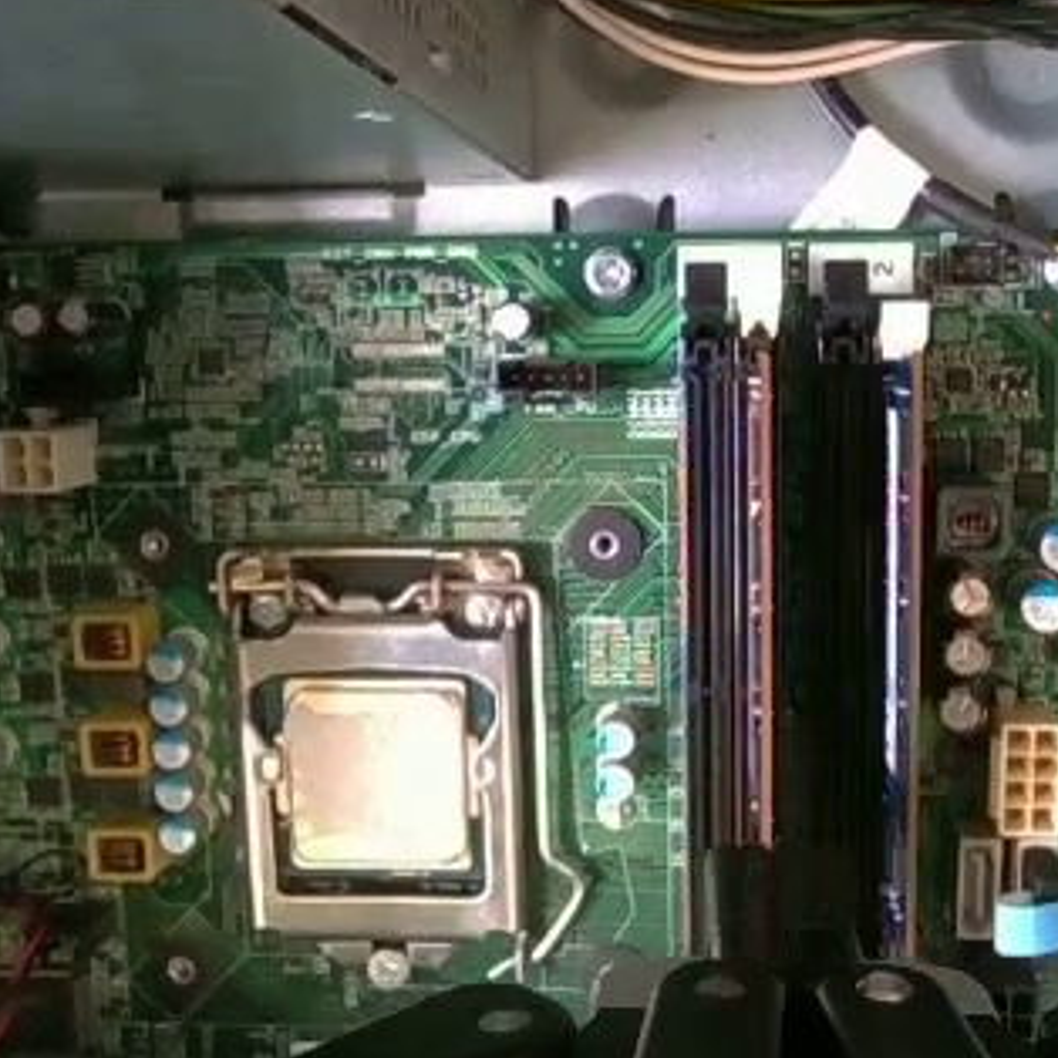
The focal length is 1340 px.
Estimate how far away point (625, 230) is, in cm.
22.0
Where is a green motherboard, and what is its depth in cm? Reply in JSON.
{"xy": [79, 486], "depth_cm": 22.0}
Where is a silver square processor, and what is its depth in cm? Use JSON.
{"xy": [379, 783], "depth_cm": 21.9}
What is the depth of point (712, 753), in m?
0.21
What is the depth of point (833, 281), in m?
0.19
